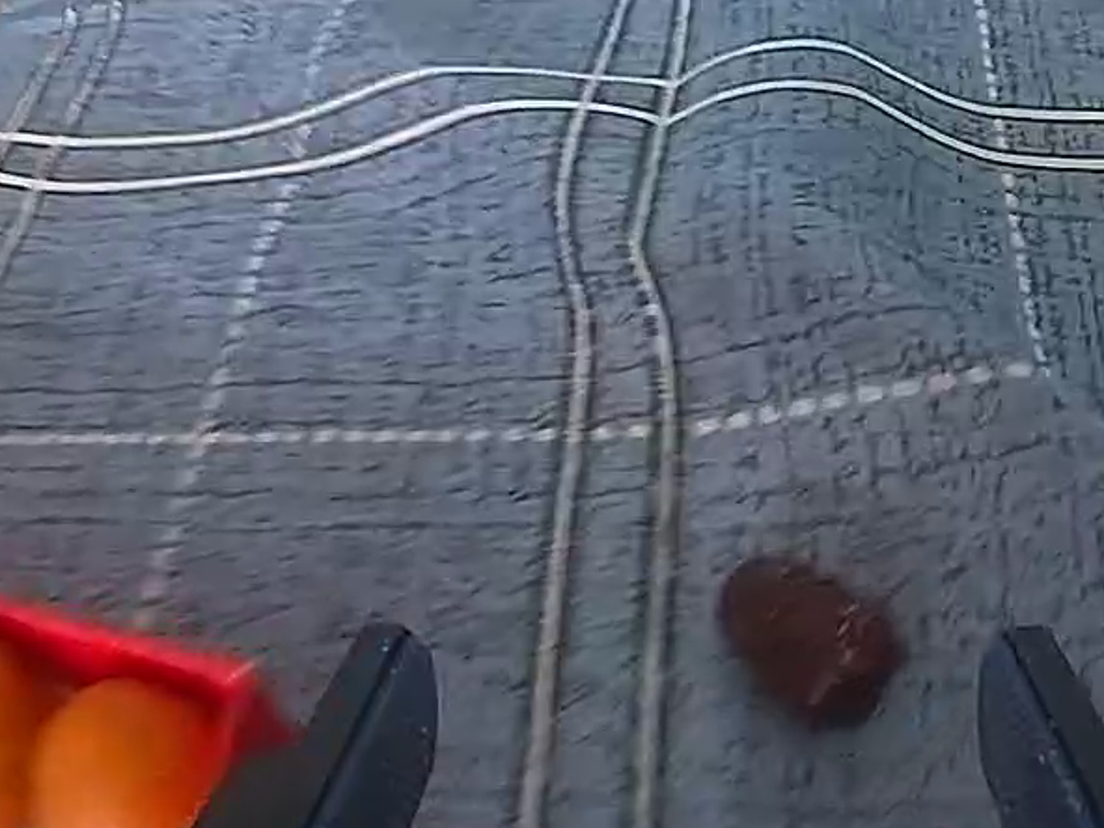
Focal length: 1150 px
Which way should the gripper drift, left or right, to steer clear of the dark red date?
Left.
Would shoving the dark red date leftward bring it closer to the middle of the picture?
Yes.
